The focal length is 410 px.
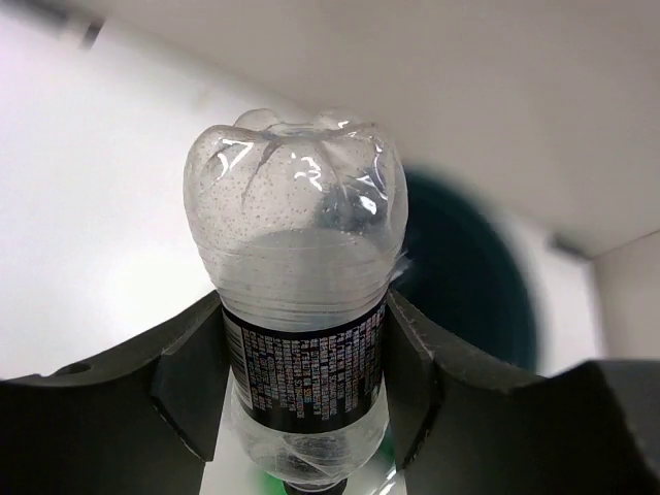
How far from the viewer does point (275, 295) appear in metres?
0.110

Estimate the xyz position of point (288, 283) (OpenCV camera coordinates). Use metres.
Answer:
(-0.009, 0.008, 0.109)

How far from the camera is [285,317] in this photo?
0.111m

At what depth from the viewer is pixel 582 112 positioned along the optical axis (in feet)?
1.801

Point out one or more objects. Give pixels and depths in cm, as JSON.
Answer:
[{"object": "dark label", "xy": [306, 373], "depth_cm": 11.7}]

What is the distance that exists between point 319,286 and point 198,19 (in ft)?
1.818

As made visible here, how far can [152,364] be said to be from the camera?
0.257 feet

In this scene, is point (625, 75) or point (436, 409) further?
point (625, 75)

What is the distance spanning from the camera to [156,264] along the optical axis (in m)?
0.480

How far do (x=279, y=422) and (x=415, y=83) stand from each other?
538 mm

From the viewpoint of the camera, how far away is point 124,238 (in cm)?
47.5

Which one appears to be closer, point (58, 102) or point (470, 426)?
point (470, 426)

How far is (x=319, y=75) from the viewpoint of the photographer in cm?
57.7

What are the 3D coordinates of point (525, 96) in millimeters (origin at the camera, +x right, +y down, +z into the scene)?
(275, -210, 542)

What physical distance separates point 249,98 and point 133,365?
0.609 m

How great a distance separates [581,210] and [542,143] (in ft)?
0.638

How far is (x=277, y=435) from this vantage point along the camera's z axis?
13.0 centimetres

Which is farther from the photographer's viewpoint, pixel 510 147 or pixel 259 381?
pixel 510 147
